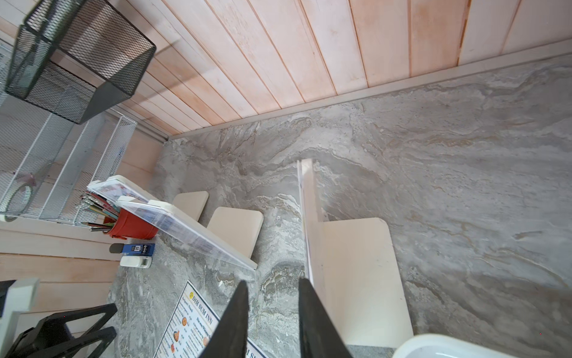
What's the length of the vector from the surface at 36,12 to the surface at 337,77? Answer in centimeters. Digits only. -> 46.9
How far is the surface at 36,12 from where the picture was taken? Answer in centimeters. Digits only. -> 25.0
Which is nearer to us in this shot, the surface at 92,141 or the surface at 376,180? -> surface at 376,180
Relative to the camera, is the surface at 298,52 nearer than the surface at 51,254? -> yes
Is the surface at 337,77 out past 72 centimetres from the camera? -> no
